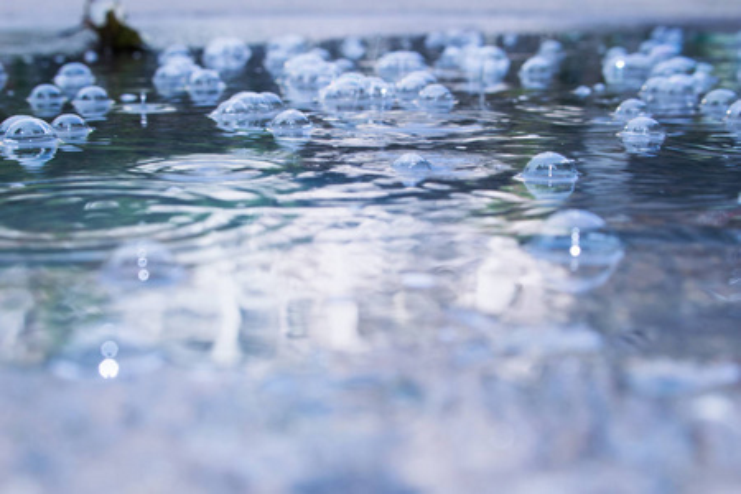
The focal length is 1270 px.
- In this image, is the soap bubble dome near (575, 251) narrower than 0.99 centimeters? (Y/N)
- N
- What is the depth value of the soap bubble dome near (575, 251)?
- 11.6 inches
